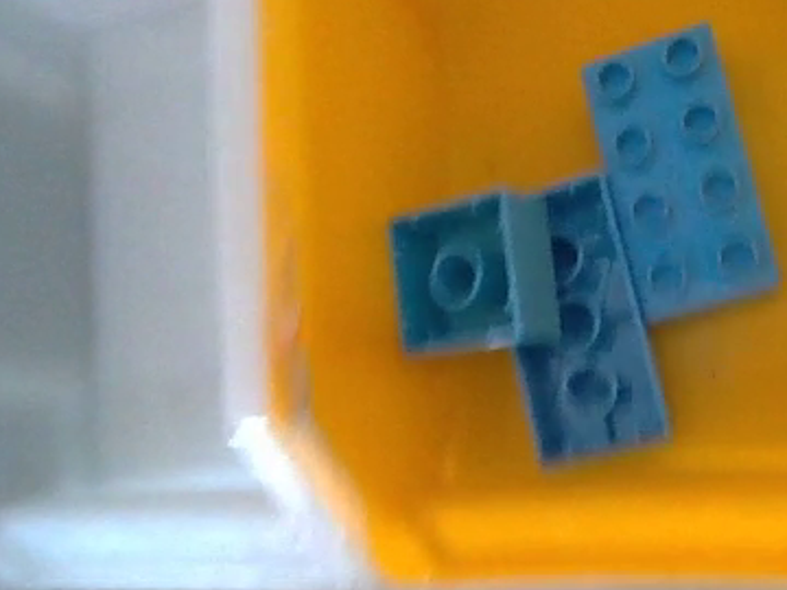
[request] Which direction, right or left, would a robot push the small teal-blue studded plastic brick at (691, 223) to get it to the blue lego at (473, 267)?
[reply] left
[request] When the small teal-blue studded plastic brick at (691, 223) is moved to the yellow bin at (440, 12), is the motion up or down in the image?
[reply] up
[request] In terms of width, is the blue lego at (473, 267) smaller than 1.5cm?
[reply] no
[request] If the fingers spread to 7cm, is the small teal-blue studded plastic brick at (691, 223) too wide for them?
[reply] no
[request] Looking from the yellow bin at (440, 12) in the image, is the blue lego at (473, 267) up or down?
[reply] down
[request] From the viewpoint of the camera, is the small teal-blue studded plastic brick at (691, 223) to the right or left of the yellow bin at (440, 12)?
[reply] right
